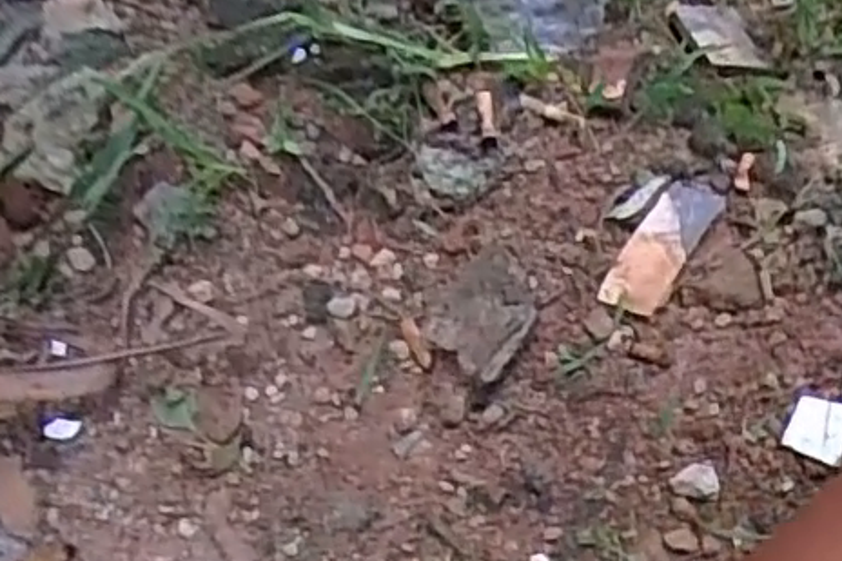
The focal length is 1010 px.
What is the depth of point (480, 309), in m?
0.585
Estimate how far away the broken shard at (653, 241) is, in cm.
60.1
